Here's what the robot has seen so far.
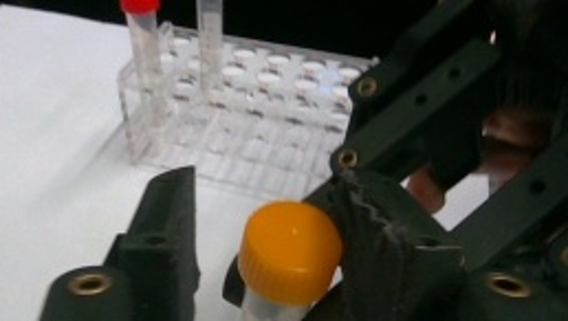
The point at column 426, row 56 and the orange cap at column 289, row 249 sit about 7.3 centimeters from each other.
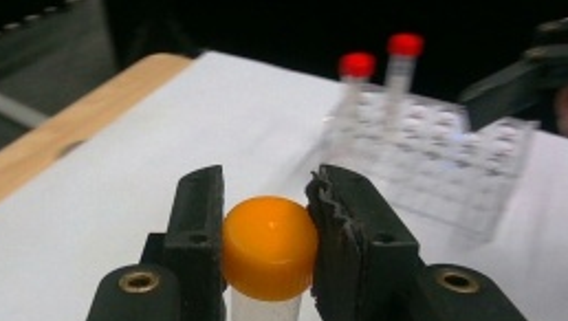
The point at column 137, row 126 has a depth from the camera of 53.3 centimeters.
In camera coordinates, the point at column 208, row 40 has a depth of 149.9 centimeters.
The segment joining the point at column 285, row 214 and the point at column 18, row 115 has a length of 175.5 centimeters.
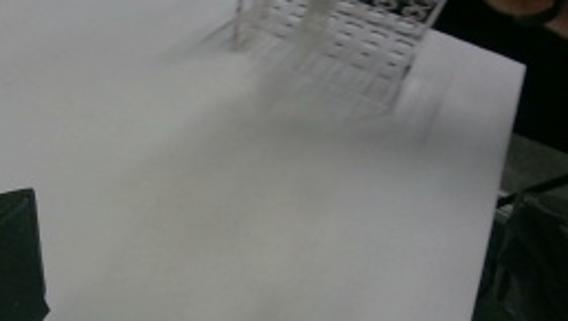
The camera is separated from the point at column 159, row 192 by 29.7 centimeters.
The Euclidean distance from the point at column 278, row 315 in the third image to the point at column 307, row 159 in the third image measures 13.2 centimeters.
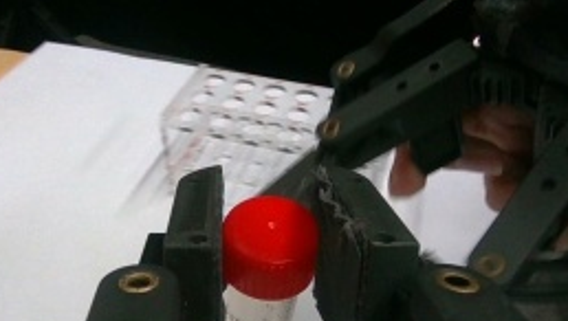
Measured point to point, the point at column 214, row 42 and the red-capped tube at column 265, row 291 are 108.3 centimeters apart.
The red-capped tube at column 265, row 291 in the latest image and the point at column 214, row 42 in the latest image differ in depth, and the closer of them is the red-capped tube at column 265, row 291 in the latest image.
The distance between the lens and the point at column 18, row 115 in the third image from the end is 157.8 centimeters.
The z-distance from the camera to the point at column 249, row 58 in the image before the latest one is 44.2 centimeters.
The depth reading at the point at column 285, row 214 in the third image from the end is 9.5 centimeters.
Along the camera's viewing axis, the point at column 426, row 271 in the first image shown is 7.3 centimeters out.
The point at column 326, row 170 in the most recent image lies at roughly 10.4 centimeters from the camera.
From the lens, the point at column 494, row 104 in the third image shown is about 46.2 centimeters away.
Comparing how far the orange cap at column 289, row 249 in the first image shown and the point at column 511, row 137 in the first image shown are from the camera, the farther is the point at column 511, row 137 in the first image shown.
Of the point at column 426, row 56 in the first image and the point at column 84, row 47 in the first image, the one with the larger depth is the point at column 84, row 47 in the first image.
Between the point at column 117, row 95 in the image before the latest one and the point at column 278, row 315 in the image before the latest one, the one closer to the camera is the point at column 278, row 315 in the image before the latest one.
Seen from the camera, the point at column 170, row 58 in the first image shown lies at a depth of 33.0 centimeters.
